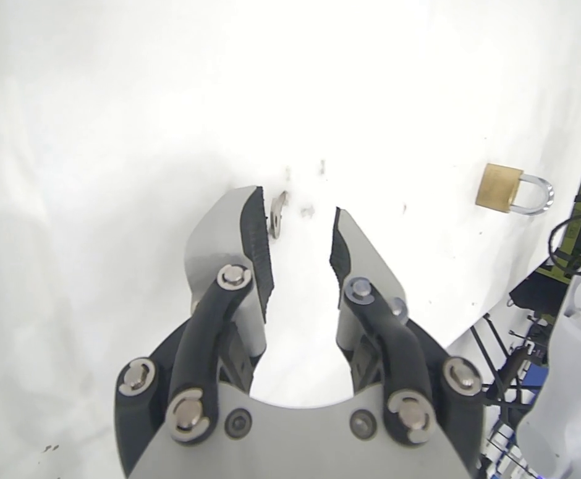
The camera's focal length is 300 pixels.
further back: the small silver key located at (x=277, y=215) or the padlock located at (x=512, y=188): the padlock
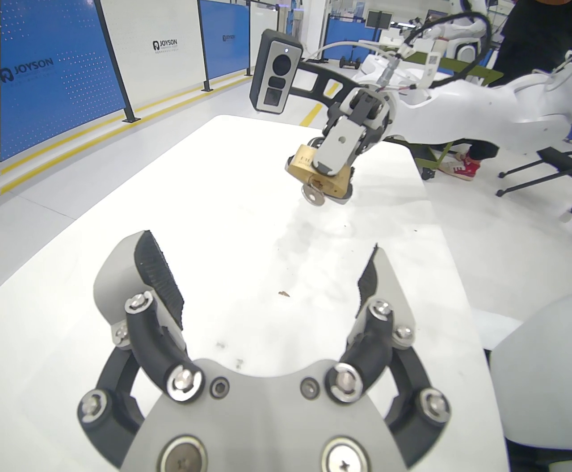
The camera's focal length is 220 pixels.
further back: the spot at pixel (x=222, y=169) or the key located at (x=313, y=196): the spot at pixel (x=222, y=169)
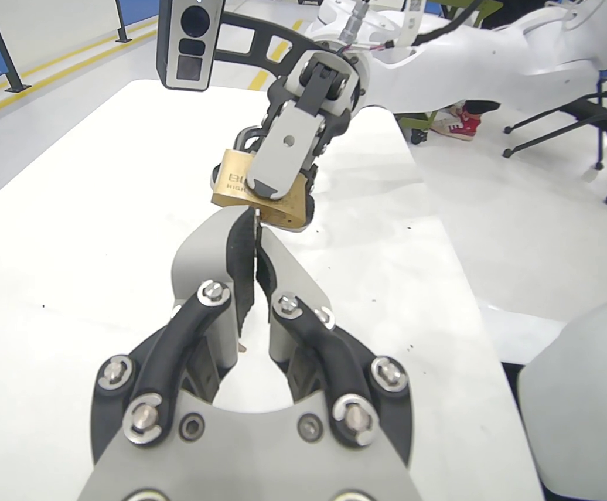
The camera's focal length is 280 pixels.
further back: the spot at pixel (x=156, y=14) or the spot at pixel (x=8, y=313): the spot at pixel (x=156, y=14)
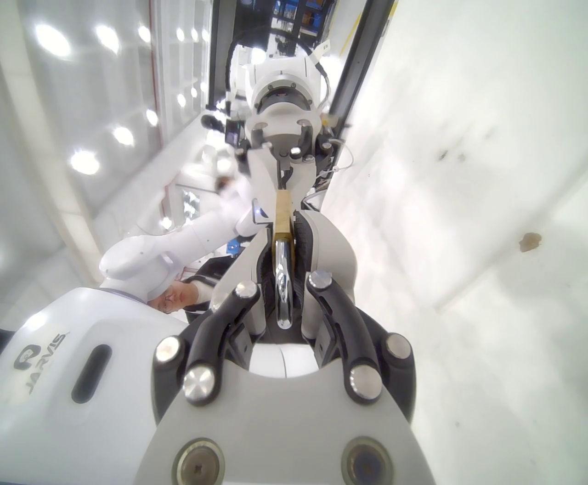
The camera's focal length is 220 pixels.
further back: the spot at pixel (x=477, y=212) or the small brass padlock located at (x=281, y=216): the spot at pixel (x=477, y=212)
